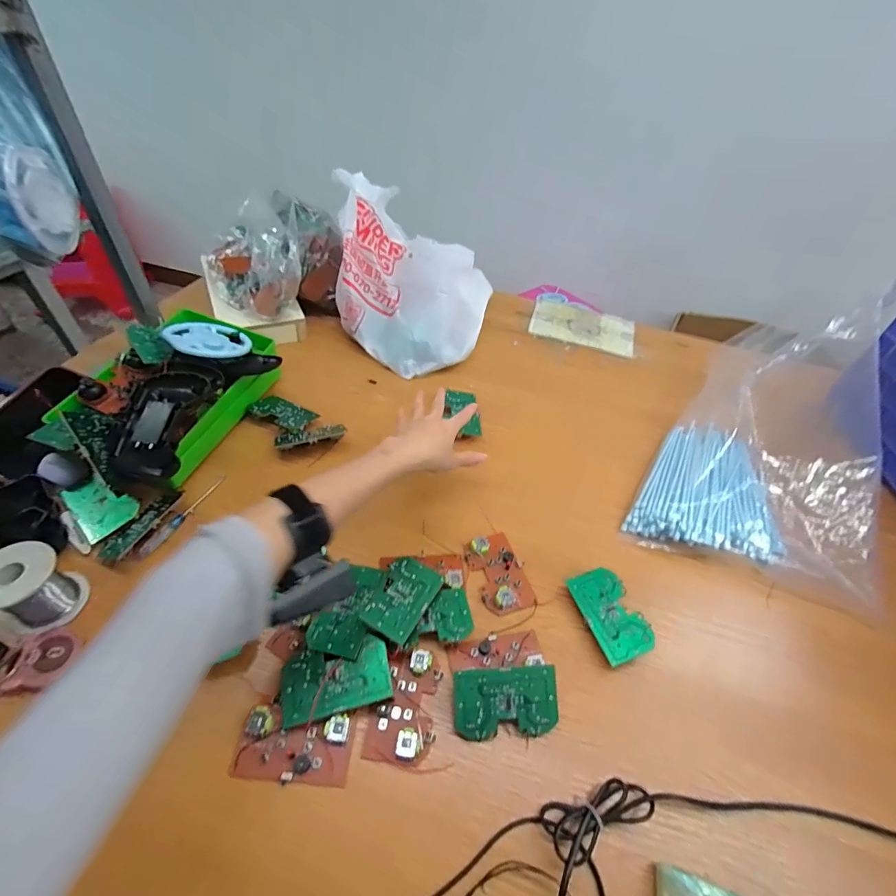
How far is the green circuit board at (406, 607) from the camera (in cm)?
42.4
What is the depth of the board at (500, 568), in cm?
47.7
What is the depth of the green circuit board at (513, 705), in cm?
38.0
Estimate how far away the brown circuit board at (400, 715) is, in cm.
38.2
